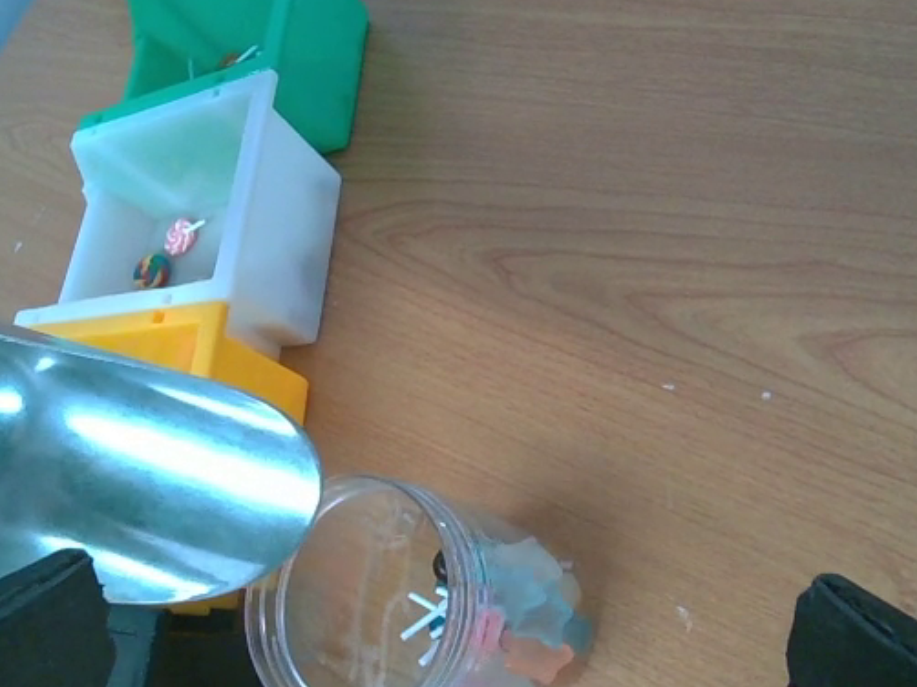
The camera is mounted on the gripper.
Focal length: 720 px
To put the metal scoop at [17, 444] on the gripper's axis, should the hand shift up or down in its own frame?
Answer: Move down.
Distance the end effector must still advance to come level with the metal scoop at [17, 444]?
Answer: 7.0 cm from the fingertips.
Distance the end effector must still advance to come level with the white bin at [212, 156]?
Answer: 33.5 cm from the fingertips.
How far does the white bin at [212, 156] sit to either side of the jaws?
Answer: That's 13.9 cm left.
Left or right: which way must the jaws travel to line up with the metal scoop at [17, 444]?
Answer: Easy: left.
